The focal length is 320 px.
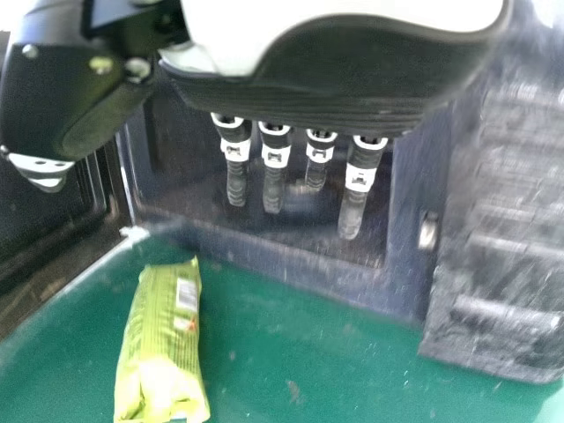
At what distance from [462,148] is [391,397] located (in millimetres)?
159

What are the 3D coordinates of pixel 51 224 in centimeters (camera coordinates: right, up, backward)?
(-25.2, -3.5, -27.4)

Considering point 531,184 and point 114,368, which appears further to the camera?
point 114,368

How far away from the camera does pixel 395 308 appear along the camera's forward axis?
232 mm

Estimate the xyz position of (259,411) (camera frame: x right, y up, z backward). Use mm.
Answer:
(-22, -140, -174)

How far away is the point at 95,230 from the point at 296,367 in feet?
0.894

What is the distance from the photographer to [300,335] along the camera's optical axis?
0.770ft

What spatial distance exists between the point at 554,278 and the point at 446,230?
70 mm

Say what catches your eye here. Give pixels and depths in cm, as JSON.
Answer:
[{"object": "packet", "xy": [163, 345], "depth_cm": 16.6}]

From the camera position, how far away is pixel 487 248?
0.505ft

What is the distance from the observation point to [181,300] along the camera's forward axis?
213mm

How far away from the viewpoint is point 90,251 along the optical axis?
314mm

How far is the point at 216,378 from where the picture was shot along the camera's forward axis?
199 millimetres

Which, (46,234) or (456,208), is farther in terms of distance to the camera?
(46,234)

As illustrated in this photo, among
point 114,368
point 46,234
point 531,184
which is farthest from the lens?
point 46,234

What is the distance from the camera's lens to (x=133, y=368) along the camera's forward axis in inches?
5.81

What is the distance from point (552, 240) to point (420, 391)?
12.6 centimetres

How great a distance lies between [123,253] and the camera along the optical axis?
34.6 cm
